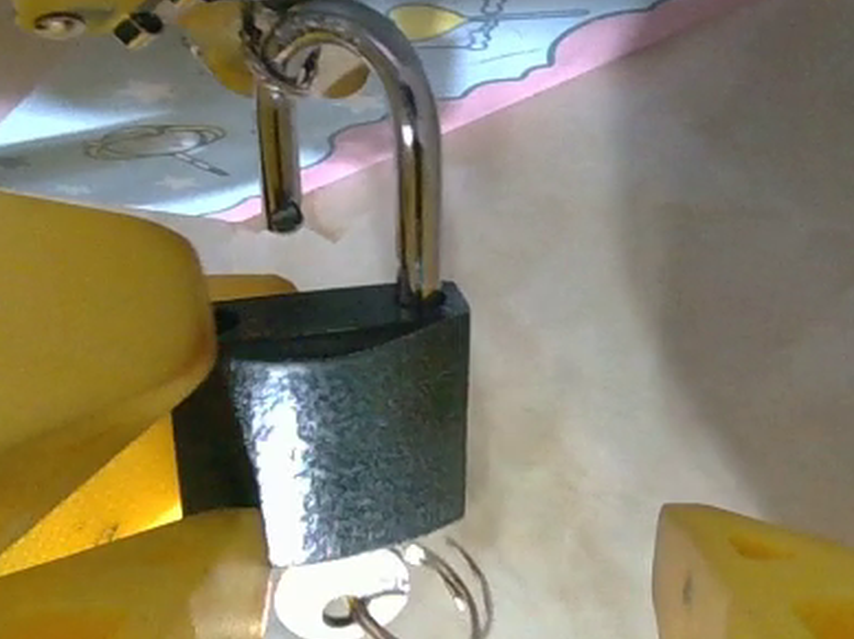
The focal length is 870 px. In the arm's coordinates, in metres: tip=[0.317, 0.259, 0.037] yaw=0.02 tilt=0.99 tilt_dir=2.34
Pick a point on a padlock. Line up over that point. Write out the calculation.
Padlock: at (339, 387)
Where the gripper would land: (604, 524)
Offset right in the picture ≈ -0.003 m
Offset up in the picture ≈ 0.017 m
Picture right, in the arm's axes = (cos(yaw), sin(yaw)) = (cos(0.02), sin(0.02)) = (1.000, 0.020)
Picture up, in the arm's axes = (-sin(yaw), cos(yaw)) = (-0.020, 1.000)
Move = offset right × picture right + offset up × picture up = -0.003 × (1.000, 0.020) + 0.017 × (-0.020, 1.000) = (-0.003, 0.017) m
Goal = tip + move = (0.317, 0.259) + (-0.003, 0.017) = (0.314, 0.276) m
Length of the move = √((-0.003)² + 0.017²) = 0.017 m
Already lined up (within 0.02 m)? 0.017 < 0.02, so yes
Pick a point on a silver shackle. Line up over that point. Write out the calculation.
Silver shackle: at (286, 38)
Where the gripper would land: (604, 524)
Offset right in the picture ≈ -0.004 m
Offset up in the picture ≈ 0.053 m
Picture right, in the arm's axes = (cos(yaw), sin(yaw)) = (cos(0.02), sin(0.02)) = (1.000, 0.020)
Picture up, in the arm's axes = (-sin(yaw), cos(yaw)) = (-0.020, 1.000)
Move = offset right × picture right + offset up × picture up = -0.004 × (1.000, 0.020) + 0.053 × (-0.020, 1.000) = (-0.005, 0.053) m
Goal = tip + move = (0.317, 0.259) + (-0.005, 0.053) = (0.312, 0.312) m
Length of the move = √((-0.005)² + 0.053²) = 0.053 m
Already lined up (within 0.02 m)? 0.053 ≥ 0.02, so no
